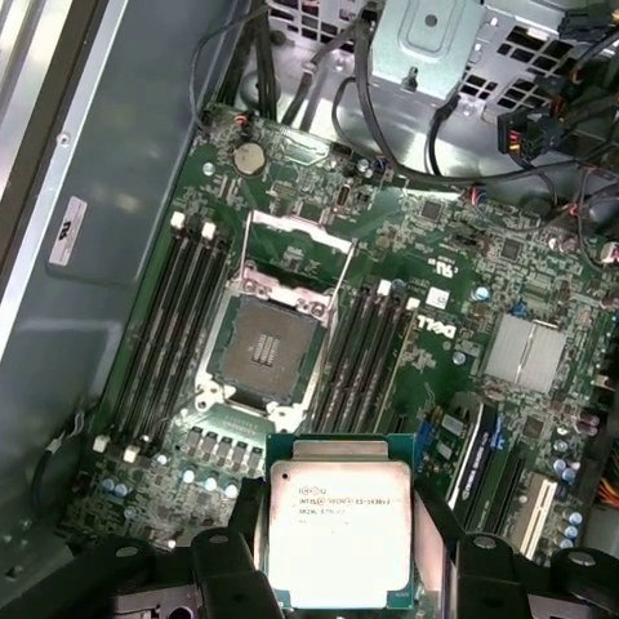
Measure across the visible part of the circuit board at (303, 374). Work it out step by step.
Real size ≈ 30.3 cm
Edges: (131, 317), (579, 466)
Apparent size = √((579 - 131)² + (466 - 317)²) = 472 px
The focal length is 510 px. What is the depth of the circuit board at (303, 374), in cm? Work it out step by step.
Distance from the camera = focal length · real size / apparent size = 510 · 30.3 / 472 = 32.7 cm
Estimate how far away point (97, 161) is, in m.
0.224
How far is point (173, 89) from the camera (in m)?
0.278
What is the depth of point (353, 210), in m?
0.334
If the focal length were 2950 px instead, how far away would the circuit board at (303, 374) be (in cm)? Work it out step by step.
Distance from the camera = focal length · real size / apparent size = 2950 · 30.3 / 472 = 189.4 cm
